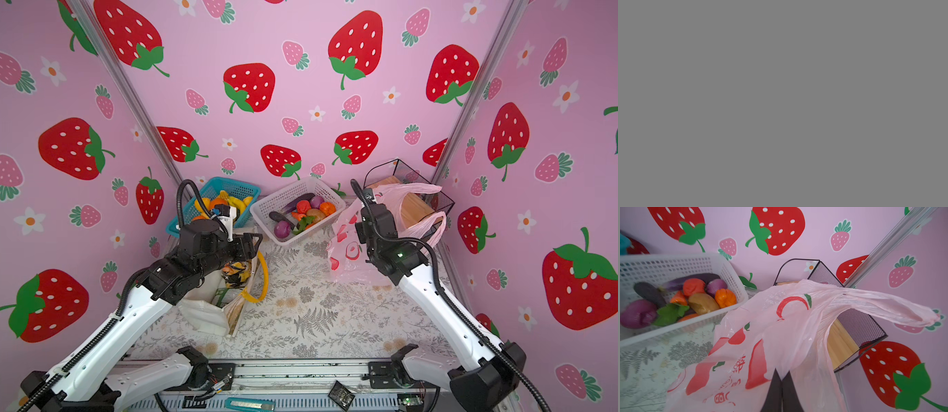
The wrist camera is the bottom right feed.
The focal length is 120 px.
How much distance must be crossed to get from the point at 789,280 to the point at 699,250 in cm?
39.2

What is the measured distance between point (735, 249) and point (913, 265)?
60.4 centimetres

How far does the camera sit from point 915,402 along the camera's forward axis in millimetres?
292

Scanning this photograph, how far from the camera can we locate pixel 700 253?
0.427 m

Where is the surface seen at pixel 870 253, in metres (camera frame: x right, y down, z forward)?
(0.354, -0.200, 0.459)

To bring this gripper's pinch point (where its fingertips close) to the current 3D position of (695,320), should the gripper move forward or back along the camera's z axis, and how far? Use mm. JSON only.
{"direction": "forward", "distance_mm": 201}

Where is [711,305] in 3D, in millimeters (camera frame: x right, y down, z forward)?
(-218, -6, 356)

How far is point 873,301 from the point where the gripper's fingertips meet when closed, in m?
0.106

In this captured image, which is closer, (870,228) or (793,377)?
(793,377)

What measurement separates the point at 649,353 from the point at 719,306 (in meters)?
0.202

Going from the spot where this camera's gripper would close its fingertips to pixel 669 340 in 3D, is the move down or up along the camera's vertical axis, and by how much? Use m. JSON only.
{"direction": "down", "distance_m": 0.042}

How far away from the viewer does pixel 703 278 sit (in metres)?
0.439

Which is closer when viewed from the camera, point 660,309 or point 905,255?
point 660,309

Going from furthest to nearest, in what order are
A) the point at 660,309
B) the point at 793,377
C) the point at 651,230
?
the point at 651,230
the point at 660,309
the point at 793,377

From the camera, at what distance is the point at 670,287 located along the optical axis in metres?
0.389

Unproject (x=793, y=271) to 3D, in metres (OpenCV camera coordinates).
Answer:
(0.052, -0.151, 0.523)

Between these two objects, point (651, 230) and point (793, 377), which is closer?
point (793, 377)

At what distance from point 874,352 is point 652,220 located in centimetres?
87.3

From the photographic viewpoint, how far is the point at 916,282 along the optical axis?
0.338 metres

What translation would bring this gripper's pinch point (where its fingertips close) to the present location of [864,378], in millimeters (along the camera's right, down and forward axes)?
(300, 193, 323)

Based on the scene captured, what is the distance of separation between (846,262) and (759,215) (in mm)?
379

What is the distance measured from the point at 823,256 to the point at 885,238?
0.217m

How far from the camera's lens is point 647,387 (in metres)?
0.274

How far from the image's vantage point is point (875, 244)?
17.16 inches

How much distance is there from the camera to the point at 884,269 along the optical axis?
1.426ft

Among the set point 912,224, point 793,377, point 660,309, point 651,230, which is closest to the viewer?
point 793,377

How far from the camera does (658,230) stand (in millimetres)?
406
